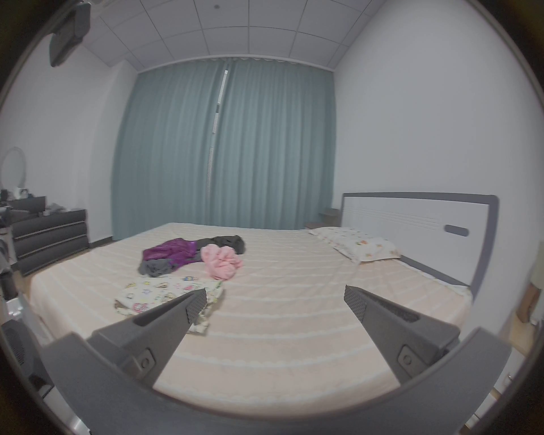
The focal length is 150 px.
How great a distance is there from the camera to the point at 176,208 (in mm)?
1687

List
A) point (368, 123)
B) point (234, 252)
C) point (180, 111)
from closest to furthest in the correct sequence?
point (234, 252), point (368, 123), point (180, 111)

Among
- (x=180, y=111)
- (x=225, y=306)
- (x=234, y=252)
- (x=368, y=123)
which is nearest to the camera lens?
(x=225, y=306)

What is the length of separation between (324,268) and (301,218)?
128.9 cm

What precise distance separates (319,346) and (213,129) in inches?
84.07

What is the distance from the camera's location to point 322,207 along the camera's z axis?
1.958 m

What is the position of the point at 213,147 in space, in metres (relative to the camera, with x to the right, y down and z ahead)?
(-0.725, -0.874, 1.641)

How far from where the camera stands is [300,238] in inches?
49.08

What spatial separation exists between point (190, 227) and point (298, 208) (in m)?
1.314

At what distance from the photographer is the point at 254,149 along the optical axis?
171.3 centimetres

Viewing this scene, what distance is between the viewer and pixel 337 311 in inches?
15.27

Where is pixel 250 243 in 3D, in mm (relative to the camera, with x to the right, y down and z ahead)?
(-151, 183, 1038)

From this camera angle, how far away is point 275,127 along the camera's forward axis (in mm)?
1698

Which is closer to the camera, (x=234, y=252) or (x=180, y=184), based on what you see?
(x=234, y=252)

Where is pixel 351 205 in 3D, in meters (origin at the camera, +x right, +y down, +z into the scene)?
(0.836, -0.134, 1.428)

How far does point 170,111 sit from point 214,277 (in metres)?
2.295

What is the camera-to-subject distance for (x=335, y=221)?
1684 mm

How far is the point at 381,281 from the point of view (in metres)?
0.536

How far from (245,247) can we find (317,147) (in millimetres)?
1636

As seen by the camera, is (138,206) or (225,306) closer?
(225,306)

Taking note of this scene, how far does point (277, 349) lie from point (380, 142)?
155.0 centimetres

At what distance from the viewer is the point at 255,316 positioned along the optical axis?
366mm

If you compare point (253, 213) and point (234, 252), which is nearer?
point (234, 252)
